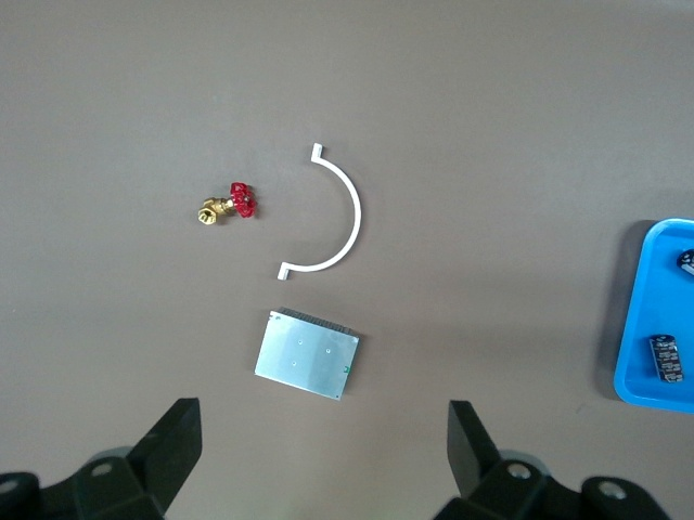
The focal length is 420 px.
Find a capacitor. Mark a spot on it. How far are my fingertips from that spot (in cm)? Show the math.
Where the fingertips would meet: pixel (324, 423), depth ≈ 16.4 cm
Capacitor: pixel (667, 358), depth ≈ 57.6 cm
Ahead = object depth - fingertip depth = 57.6 - 16.4 = 41.2 cm
Right of the fingertips ≈ 44.9 cm
Down from the fingertips ≈ 6.7 cm
Distance = sqrt(ahead^2 + right^2 + down^2) = sqrt(41.2^2 + 44.9^2 + 6.7^2) = 61.3 cm
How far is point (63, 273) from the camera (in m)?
0.645
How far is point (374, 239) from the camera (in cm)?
60.9
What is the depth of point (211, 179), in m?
0.615
